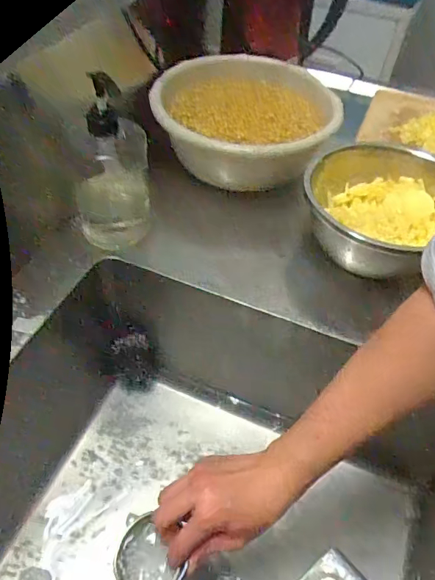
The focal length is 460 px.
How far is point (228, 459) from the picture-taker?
44.9cm

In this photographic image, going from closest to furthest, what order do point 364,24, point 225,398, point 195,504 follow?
point 195,504, point 225,398, point 364,24

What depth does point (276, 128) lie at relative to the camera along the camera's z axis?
680 mm

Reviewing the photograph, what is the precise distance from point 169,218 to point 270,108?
24.0cm

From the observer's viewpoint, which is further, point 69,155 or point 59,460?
point 59,460

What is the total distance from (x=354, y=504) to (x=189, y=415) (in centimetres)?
26.6

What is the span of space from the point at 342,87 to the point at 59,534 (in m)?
0.916

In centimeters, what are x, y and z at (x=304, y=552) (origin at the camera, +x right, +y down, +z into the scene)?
(11.4, 34.3, 60.3)

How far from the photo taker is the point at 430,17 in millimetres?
1035

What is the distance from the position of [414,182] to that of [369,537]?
1.570ft

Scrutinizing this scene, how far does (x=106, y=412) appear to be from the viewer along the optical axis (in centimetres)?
71.5

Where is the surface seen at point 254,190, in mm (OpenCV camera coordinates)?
(54, -144, 667)

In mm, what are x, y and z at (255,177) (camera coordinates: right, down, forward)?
(52, -155, 637)

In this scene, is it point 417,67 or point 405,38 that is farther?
point 417,67

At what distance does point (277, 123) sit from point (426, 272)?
39.7cm

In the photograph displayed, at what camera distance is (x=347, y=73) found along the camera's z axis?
0.908m

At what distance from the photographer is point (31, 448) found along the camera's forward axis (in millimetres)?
670

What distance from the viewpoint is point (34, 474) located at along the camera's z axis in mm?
658

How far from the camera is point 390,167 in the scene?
2.104 ft

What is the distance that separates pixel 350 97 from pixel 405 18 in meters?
0.205

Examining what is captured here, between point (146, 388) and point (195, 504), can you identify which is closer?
point (195, 504)

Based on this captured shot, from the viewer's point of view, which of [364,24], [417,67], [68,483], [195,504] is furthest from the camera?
[417,67]

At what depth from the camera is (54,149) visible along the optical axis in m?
0.558
